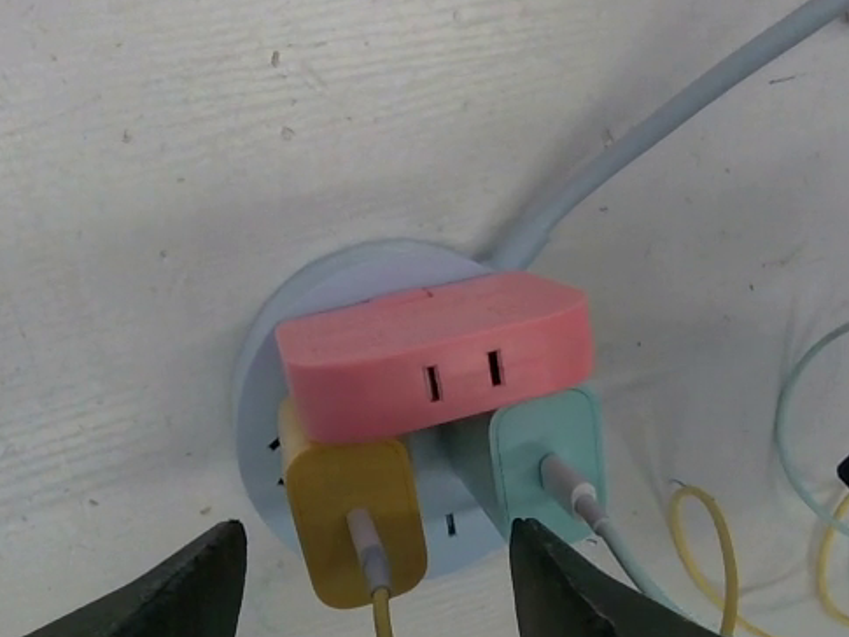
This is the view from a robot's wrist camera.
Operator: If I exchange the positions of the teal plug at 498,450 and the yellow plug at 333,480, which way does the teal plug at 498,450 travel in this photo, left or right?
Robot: Left.
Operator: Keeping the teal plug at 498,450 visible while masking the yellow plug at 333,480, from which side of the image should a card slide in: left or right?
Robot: Left.
